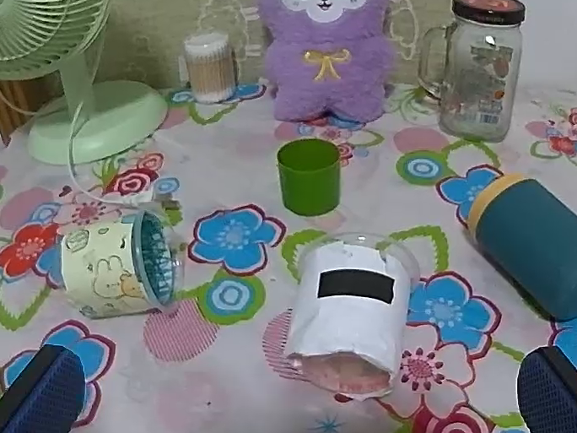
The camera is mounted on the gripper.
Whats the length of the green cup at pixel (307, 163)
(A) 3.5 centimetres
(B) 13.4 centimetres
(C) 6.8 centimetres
(C) 6.8 centimetres
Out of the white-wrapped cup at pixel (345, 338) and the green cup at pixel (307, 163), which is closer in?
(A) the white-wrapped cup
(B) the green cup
(A) the white-wrapped cup
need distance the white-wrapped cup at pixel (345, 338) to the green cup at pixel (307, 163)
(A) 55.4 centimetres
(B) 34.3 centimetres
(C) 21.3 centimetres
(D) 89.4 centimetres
(C) 21.3 centimetres
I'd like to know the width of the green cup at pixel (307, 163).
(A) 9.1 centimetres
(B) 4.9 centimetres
(B) 4.9 centimetres
